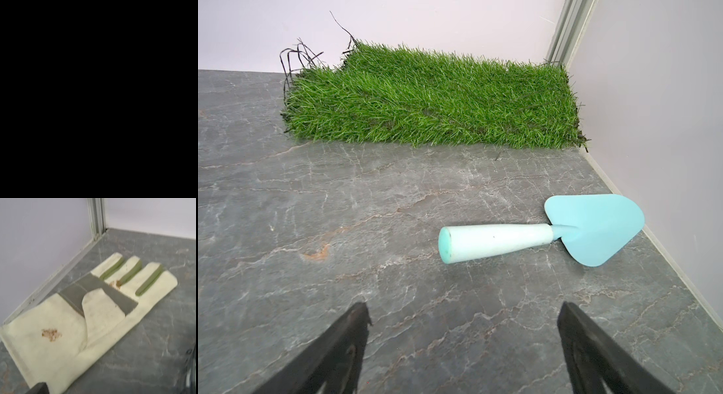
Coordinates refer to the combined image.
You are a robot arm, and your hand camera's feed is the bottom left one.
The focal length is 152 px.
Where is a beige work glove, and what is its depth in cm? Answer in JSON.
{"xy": [88, 322], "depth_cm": 20.6}
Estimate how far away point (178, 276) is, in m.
0.284
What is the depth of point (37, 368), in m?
0.169
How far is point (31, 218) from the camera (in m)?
0.279
